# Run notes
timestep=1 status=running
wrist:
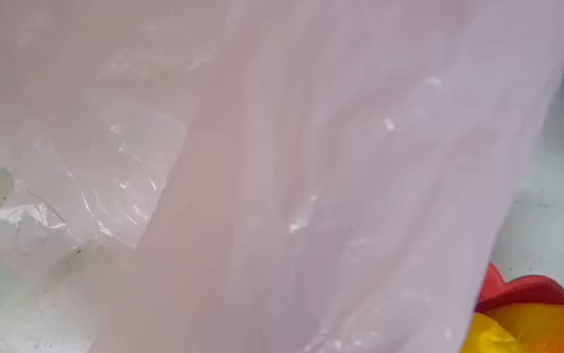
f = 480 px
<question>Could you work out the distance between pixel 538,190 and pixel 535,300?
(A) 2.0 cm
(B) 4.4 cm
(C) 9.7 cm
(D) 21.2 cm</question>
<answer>C</answer>
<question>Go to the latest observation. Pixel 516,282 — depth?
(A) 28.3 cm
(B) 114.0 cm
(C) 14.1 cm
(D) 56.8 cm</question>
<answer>A</answer>
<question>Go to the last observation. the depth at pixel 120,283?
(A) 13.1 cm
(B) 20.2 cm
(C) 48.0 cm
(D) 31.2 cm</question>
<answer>B</answer>
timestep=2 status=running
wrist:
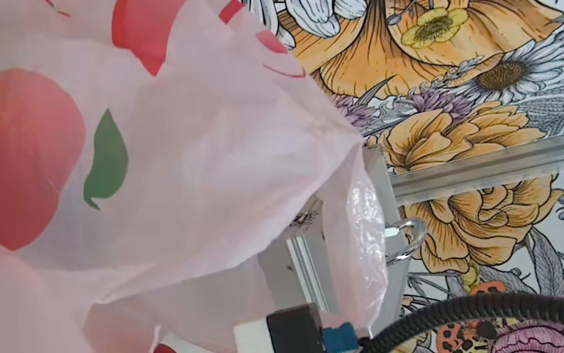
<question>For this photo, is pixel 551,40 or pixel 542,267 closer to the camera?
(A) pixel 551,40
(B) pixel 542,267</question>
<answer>A</answer>
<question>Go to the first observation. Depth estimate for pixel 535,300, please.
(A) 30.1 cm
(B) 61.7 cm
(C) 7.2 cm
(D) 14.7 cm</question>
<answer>A</answer>
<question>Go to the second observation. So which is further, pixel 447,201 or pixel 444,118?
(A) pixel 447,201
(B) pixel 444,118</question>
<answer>A</answer>
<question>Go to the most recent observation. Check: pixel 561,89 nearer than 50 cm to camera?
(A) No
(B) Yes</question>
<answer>A</answer>
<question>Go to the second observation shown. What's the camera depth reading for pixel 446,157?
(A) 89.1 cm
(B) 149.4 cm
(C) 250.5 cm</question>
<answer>A</answer>
